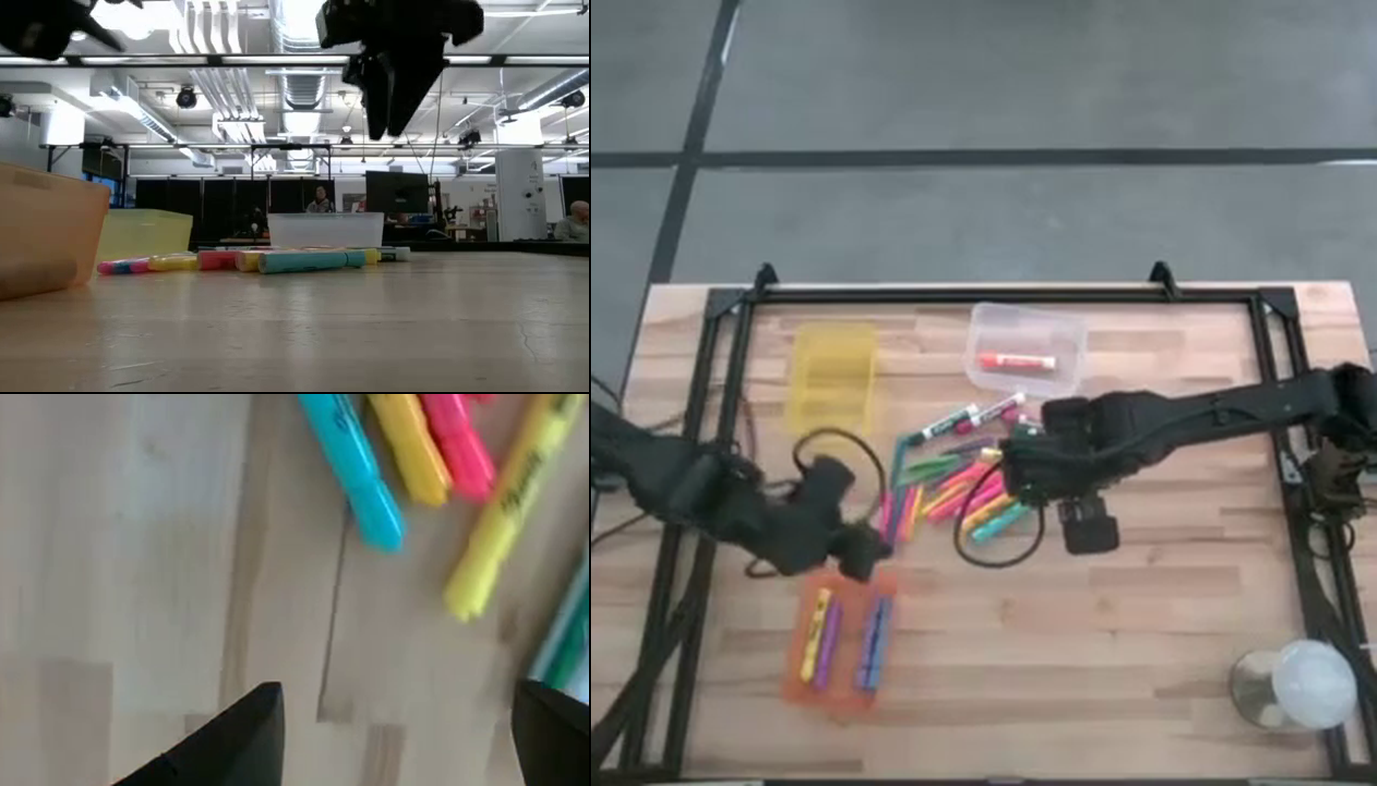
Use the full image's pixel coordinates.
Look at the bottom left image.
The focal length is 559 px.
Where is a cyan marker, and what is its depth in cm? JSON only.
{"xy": [331, 425], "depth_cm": 20.5}
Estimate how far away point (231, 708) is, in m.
0.092
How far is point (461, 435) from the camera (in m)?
0.218
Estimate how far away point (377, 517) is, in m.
0.218
